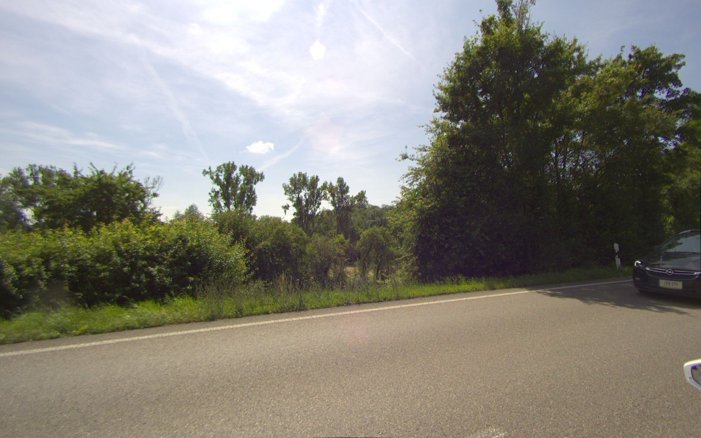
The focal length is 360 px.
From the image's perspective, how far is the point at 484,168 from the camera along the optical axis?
12586 mm

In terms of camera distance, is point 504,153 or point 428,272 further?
point 504,153

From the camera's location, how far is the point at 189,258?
7540mm

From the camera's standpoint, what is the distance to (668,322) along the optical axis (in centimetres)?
565

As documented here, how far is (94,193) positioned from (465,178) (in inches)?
859

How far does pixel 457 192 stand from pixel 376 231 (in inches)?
862

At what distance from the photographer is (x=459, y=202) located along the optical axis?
11.4m

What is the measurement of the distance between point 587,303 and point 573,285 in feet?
7.28

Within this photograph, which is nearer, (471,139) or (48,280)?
(48,280)

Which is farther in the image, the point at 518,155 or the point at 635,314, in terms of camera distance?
the point at 518,155

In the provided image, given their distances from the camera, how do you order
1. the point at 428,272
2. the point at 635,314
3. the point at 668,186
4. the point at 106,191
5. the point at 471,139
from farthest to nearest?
the point at 106,191 > the point at 668,186 > the point at 471,139 > the point at 428,272 > the point at 635,314

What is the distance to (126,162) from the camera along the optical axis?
979 inches

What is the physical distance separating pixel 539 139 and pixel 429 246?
649 centimetres

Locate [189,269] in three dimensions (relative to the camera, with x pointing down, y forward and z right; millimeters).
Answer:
(971, 7541, -3432)

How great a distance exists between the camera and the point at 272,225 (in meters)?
30.1

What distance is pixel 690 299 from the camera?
7422 millimetres

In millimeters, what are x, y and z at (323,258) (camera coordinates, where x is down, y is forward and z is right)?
(3236, 32412, -2709)

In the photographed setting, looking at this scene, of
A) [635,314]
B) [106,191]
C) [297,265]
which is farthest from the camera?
[297,265]

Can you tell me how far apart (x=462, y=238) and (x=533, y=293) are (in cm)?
358

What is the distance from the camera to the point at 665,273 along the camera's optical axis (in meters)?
8.33

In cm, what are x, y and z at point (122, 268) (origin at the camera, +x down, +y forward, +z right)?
(88, 706, -454)

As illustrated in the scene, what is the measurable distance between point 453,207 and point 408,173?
2.26 metres

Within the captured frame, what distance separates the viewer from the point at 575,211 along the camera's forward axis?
15.3m
